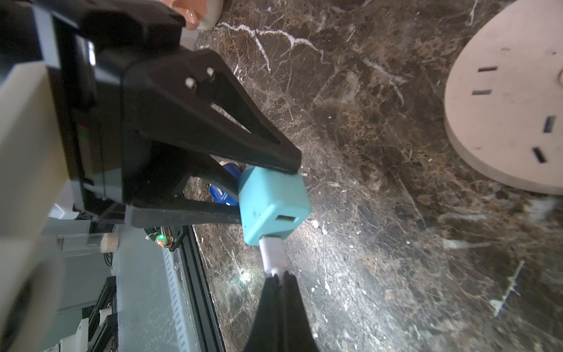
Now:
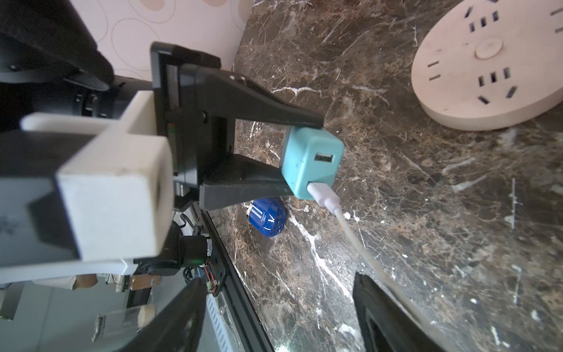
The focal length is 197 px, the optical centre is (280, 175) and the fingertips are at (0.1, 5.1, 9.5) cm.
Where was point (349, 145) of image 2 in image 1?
[338, 140]
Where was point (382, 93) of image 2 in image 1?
[399, 84]
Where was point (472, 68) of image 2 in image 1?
[545, 98]
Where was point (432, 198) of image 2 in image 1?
[415, 243]
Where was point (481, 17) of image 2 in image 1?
out of view
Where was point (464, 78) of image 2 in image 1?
[525, 109]
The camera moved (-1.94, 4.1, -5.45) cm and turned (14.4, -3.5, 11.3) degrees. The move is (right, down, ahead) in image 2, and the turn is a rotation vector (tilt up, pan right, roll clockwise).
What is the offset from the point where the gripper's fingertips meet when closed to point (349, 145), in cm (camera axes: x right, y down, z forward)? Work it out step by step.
Same point in image 1: (338, 140)
Lens distortion: small
Corrected for the turn = (338, 140) rotated by (-14.4, 3.5, -11.3) degrees = (347, 178)
Disparity in y = 178 - 145 = 33 px
Pixels from centre = 178 - 175 = 3 px
Depth = (focal length · move down - pixels from centre · move ahead) / disparity = (197 · 4.1 - 3 · (-5.45)) / 33 = (807.7 - (-16.35)) / 33 = 824.05 / 33 = 25.0 cm
Right of the camera ≈ 8.7 cm
Down from the camera ≈ -3.5 cm
From the fingertips = (right, down, depth) - fingertips = (8.7, -3.5, 25.0) - (0.1, 5.1, 9.5) = (8.6, -8.6, 15.5) cm
Would the fingertips close on that exact spot? no
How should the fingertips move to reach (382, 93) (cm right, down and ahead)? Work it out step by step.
Same point in image 1: (399, 84)
Lens distortion: small, but non-square pixels can throw off triangulation
Depth ≈ 23.1 cm
Right of the camera ≈ 11.9 cm
Down from the camera ≈ -8.9 cm
From the fingertips = (right, down, depth) - fingertips = (11.9, -8.9, 23.1) - (0.1, 5.1, 9.5) = (11.8, -14.0, 13.6) cm
Would the fingertips close on that exact spot? no
